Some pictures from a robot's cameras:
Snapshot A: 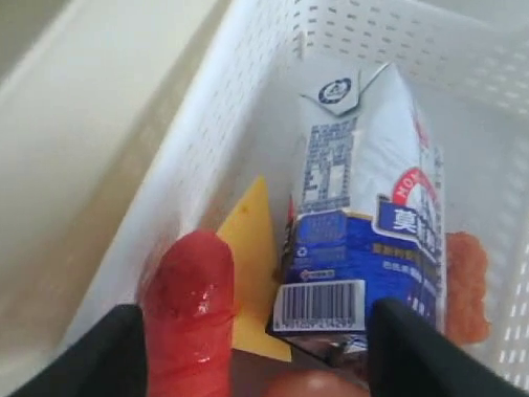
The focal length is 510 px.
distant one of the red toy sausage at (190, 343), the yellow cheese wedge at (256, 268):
The yellow cheese wedge
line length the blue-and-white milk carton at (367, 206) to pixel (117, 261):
8 cm
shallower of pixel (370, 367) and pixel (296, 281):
Pixel (370, 367)
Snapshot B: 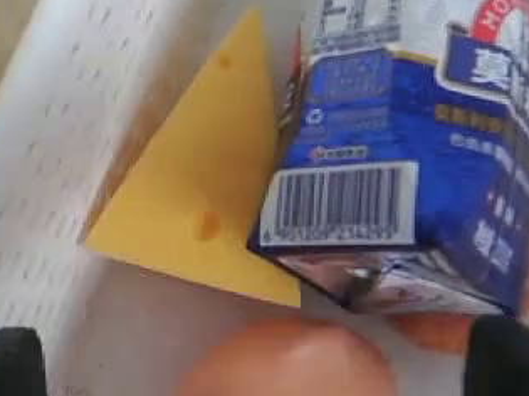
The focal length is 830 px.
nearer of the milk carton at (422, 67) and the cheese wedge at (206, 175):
The milk carton
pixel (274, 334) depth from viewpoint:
18 cm
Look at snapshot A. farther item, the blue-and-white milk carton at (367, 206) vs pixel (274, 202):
Pixel (274, 202)
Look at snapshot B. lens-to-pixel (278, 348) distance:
18 cm
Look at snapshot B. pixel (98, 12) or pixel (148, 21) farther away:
Pixel (148, 21)
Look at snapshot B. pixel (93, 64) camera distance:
16 cm
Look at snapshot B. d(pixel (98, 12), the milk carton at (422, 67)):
6 cm
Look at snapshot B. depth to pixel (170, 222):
19 cm
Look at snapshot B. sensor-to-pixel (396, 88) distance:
16 cm
